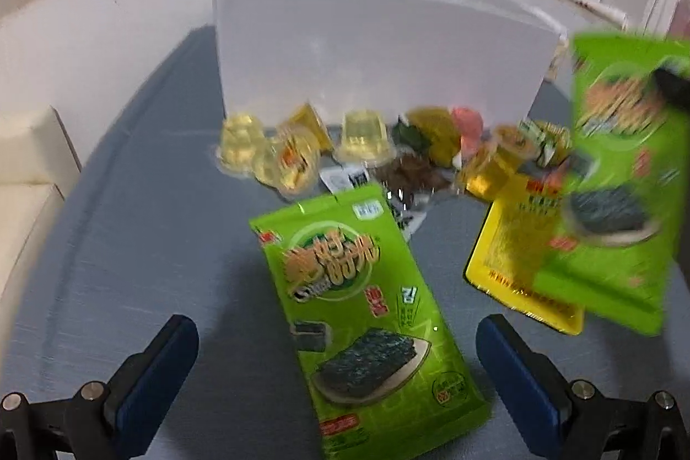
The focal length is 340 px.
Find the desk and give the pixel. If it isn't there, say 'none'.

(136,256)

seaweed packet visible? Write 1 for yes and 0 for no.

1

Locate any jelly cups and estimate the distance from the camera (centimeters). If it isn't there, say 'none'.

(363,138), 23 centimetres

